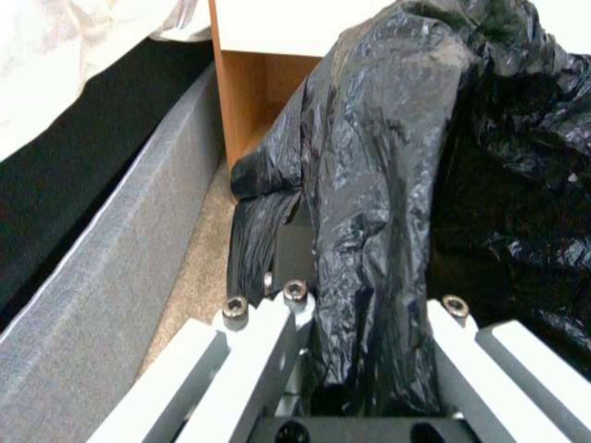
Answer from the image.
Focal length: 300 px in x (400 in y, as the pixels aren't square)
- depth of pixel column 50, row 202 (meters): 0.35
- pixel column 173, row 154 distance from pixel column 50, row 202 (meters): 0.22
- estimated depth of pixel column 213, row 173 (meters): 0.76
